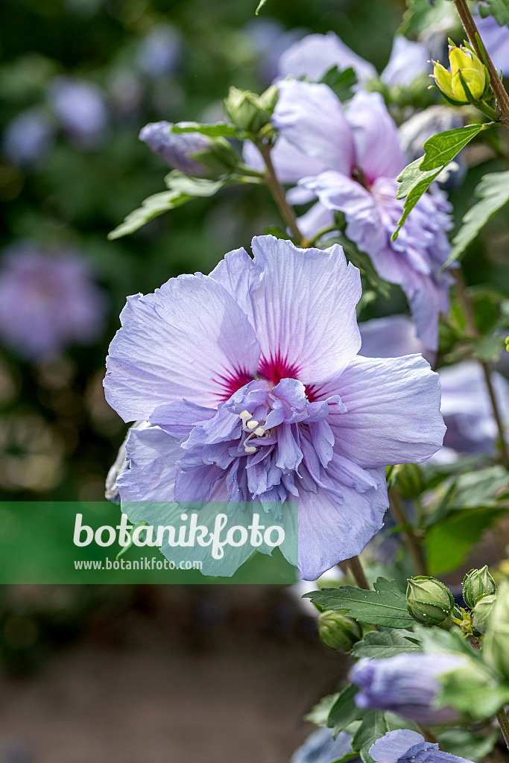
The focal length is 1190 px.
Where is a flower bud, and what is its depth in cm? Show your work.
Location: (462, 75)
Edge pixels: (449, 48), (473, 101)
Apparent size = √((473 - 449)² + (101 - 48)²) = 58 px
Actual size ≈ 1.6 cm
Depth = focal length × actual size / apparent size = 1190 × 1.6 / 58 = 32.8 cm
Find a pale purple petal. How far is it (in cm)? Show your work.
Location: (179, 349)
Edge pixels: (106, 388), (244, 314)
Apparent size = √((244 - 106)² + (388 - 314)²) = 157 px
Actual size ≈ 4.3 cm
Depth = focal length × actual size / apparent size = 1190 × 4.3 / 157 = 32.6 cm
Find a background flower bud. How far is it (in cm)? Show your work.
Location: (428, 600)
Edge pixels: (411, 577), (445, 621)
Apparent size = √((445 - 411)² + (621 - 577)²) = 56 px
Actual size ≈ 1.4 cm
Depth = focal length × actual size / apparent size = 1190 × 1.4 / 56 = 29.8 cm
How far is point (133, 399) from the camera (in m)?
0.325
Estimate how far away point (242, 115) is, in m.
0.386
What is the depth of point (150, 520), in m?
0.327
